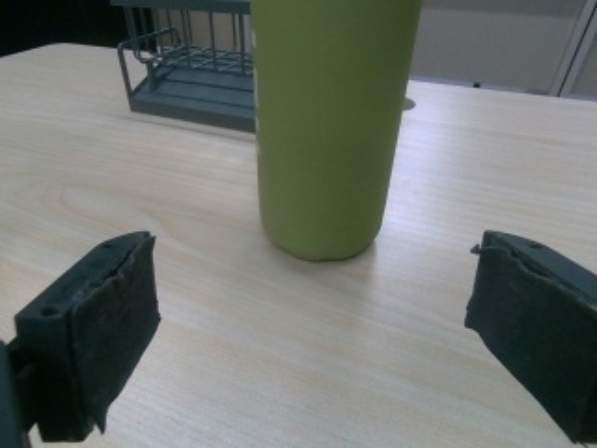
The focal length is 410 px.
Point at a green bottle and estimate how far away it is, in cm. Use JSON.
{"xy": [333, 43], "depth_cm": 15.0}
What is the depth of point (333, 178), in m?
0.185
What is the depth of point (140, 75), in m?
0.498
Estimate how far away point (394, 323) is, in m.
0.186
